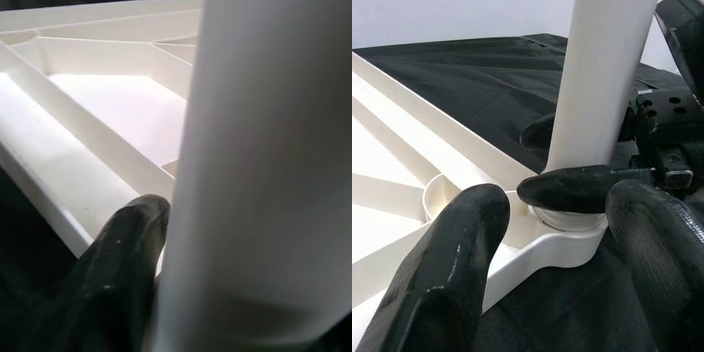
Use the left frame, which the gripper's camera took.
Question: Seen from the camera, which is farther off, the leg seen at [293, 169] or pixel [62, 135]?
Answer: Pixel [62, 135]

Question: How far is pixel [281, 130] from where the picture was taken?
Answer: 7.1 cm

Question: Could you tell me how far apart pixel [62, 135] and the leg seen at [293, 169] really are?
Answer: 14.8 cm

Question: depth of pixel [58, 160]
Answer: 17.0 cm

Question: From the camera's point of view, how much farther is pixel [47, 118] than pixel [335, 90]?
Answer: 12.1 cm

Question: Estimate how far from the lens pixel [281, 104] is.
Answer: 6.7 cm

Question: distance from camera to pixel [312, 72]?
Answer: 6.9 cm

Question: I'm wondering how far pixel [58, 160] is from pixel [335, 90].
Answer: 14.4 cm

